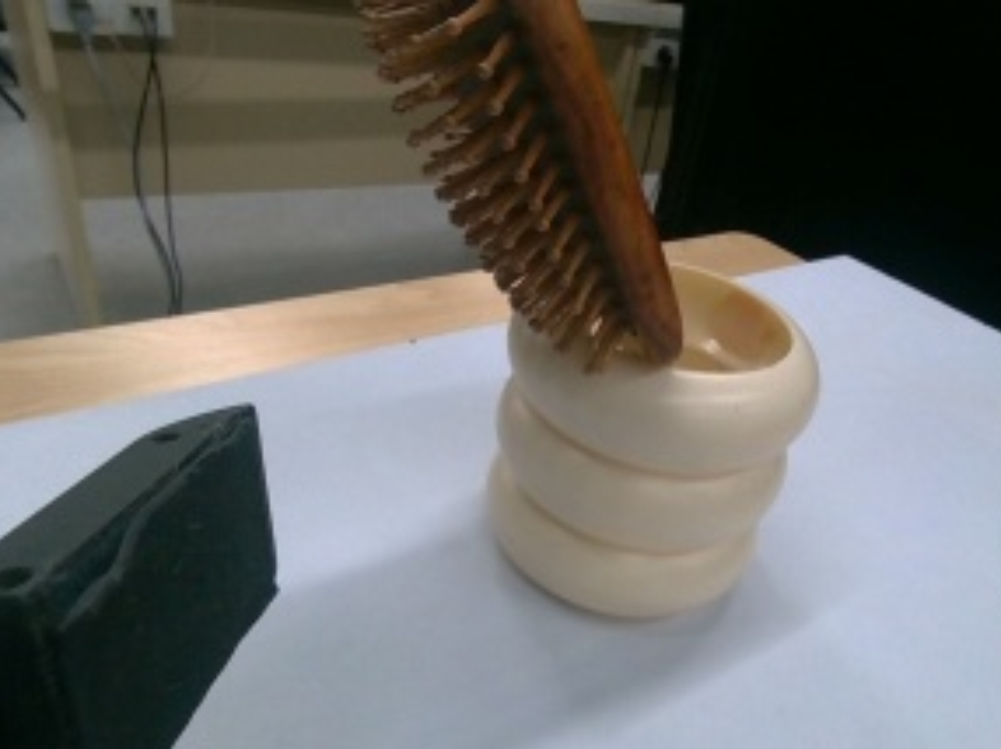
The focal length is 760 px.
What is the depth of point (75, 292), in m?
1.554
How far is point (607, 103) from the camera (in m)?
0.154
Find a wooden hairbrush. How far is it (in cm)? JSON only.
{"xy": [530, 169], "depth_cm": 16.3}
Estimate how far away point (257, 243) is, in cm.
179.8
